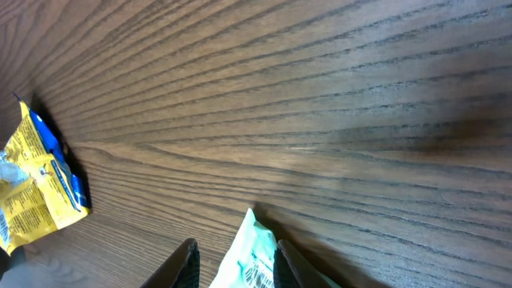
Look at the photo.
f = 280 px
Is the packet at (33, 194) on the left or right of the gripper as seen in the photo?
Left.
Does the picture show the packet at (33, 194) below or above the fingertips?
Above.
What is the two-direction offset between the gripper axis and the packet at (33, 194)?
Left: 223 mm; down: 96 mm.
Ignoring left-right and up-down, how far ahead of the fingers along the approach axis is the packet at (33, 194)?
About 183 mm.
